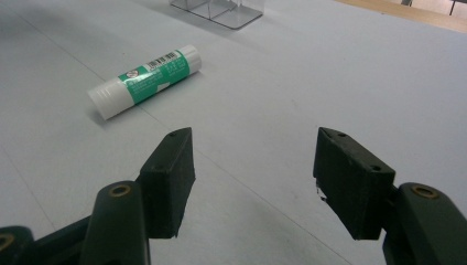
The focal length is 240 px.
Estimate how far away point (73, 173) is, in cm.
16.1
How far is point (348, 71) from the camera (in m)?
0.226
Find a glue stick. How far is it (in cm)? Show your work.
Location: (129, 88)
Endpoints: (96, 105), (199, 54)
Size in pixels = sqrt((199 - 96)^2 + (105 - 54)^2) = 115 px
True size ≈ 9.4 cm
Distance = focal length * true size / size in pixels = 240 * 9.4 / 115 = 19.6 cm
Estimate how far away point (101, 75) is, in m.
0.232
